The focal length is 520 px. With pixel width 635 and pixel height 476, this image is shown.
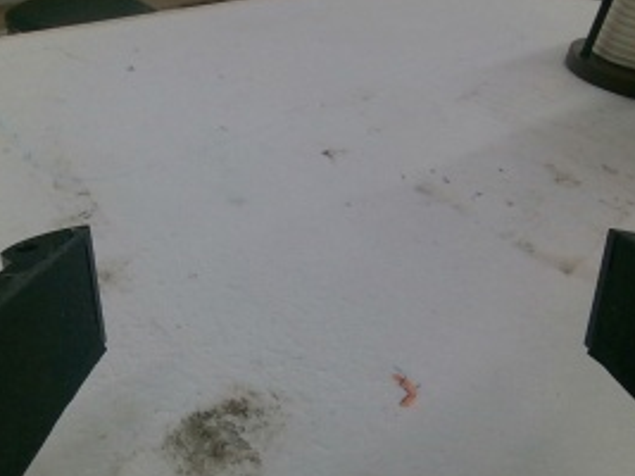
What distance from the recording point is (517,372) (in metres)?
0.162

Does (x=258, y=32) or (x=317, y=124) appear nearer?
(x=317, y=124)

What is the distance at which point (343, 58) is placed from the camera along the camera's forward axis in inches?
14.62

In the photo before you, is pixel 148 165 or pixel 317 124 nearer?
pixel 148 165

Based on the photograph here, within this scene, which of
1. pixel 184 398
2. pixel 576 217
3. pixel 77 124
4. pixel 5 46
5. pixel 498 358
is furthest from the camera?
pixel 5 46

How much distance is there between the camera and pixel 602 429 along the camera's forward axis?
0.149 meters

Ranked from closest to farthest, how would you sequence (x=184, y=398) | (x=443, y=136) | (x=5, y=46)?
(x=184, y=398)
(x=443, y=136)
(x=5, y=46)

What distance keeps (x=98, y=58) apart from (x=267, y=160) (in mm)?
170

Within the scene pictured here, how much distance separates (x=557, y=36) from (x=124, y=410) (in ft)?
1.565

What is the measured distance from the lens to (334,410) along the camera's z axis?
0.478 ft

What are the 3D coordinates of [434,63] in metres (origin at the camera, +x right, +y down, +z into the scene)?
(0.085, -0.128, 0.381)

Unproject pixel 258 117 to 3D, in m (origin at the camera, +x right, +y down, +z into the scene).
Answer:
(-0.033, -0.066, 0.285)

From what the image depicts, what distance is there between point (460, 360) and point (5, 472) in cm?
13.3

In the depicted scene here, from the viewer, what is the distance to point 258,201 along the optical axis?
0.222 m

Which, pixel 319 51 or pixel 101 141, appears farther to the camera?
pixel 319 51

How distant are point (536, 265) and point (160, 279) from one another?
14.3cm

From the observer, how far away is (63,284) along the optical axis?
0.240 feet

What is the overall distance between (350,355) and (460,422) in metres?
0.037

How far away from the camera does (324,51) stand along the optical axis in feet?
1.247

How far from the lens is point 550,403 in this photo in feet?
0.507

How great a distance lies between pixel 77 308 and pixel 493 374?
0.127 meters

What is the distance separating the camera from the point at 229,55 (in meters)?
0.359

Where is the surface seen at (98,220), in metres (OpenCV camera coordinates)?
(-0.088, -0.007, 0.203)
